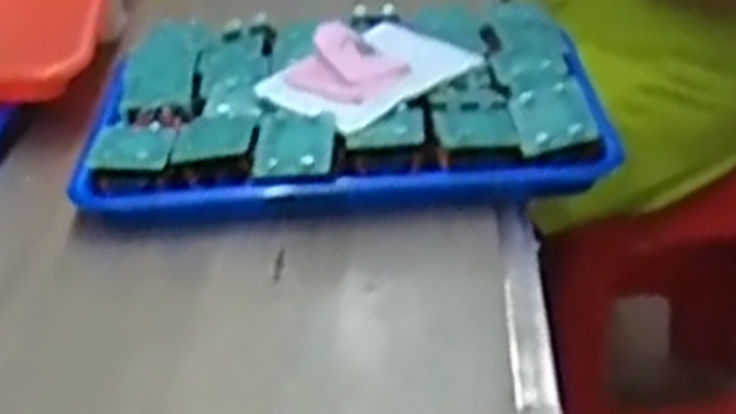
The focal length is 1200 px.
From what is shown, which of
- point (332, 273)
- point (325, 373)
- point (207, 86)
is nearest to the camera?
point (325, 373)

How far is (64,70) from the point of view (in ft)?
2.804

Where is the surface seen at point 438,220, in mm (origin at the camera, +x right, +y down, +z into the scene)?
(44, 8, 749)

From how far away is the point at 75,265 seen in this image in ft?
2.353

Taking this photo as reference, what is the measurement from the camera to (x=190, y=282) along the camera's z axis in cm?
68.9

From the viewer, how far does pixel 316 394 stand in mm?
593

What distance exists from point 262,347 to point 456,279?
0.409 ft

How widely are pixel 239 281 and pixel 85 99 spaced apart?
357mm

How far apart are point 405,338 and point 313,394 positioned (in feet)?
0.205

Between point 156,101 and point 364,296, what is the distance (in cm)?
23.2

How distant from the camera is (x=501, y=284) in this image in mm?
673

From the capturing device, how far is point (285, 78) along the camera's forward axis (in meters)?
0.829

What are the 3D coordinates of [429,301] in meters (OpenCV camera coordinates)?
(0.034, 0.052, 0.659)

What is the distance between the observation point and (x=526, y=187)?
0.761 meters

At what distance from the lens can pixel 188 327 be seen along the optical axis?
25.62 inches

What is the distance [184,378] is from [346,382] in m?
0.083

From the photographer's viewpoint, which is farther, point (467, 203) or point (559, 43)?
point (559, 43)

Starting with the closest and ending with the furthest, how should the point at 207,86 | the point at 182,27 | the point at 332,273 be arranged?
the point at 332,273 → the point at 207,86 → the point at 182,27

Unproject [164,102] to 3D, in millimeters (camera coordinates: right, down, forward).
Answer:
(-136, -70, 813)

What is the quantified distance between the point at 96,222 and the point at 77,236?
1.5cm

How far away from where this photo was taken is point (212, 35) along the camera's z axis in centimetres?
92.7

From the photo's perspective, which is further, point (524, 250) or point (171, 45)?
point (171, 45)

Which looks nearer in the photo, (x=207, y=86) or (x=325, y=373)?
(x=325, y=373)
